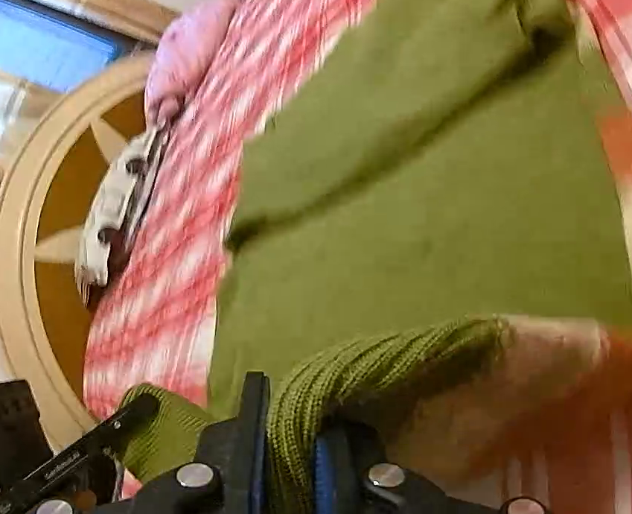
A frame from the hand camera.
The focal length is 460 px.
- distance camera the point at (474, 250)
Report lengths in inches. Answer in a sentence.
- Measured from the camera, the point at (474, 250) is 9.0 in away.
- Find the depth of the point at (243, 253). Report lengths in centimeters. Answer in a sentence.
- The point at (243, 253) is at a depth of 48.7 cm.
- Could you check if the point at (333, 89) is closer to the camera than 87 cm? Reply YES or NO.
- YES
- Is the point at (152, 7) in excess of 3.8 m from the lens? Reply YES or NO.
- NO
